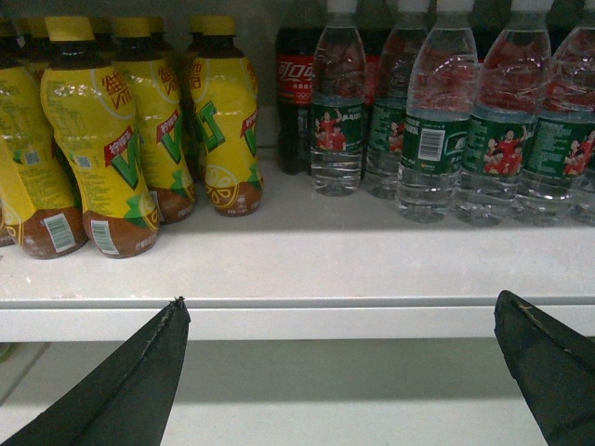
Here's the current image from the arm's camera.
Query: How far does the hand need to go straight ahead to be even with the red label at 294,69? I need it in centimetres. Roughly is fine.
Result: 42 cm
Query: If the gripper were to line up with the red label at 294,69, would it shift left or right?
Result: left
